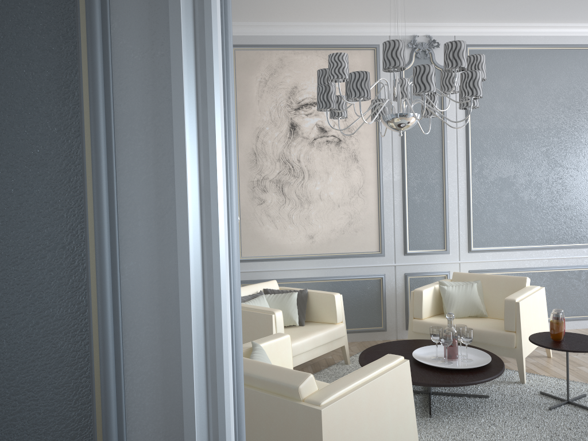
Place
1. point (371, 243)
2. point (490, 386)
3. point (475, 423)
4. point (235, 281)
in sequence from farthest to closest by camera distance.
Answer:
point (371, 243) > point (490, 386) > point (475, 423) > point (235, 281)

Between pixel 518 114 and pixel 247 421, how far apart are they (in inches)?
149

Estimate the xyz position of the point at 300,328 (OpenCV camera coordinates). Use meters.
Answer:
(0.05, 0.85, 3.71)

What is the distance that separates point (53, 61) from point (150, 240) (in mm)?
274

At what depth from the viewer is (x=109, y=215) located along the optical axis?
692 mm

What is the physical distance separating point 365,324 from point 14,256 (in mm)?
4019

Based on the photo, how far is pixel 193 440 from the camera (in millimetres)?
706

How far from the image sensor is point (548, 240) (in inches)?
181

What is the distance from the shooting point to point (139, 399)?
71cm

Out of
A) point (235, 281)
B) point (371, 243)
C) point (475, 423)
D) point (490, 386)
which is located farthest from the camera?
point (371, 243)

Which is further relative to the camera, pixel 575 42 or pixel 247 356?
pixel 575 42

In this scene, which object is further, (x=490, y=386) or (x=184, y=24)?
(x=490, y=386)

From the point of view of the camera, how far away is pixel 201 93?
717 millimetres

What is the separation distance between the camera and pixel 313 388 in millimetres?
1883

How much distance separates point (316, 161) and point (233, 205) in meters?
3.62

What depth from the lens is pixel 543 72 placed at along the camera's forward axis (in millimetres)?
4571

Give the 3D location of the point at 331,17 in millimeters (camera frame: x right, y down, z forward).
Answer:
(304, -1591, 4174)

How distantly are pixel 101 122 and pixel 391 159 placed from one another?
395 cm

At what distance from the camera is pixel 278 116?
4.35 m

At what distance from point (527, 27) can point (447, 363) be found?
10.3ft

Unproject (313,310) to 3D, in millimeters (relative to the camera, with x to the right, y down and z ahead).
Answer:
(146, 756, 3875)

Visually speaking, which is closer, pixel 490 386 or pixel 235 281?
pixel 235 281

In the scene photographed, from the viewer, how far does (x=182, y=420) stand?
28.1 inches
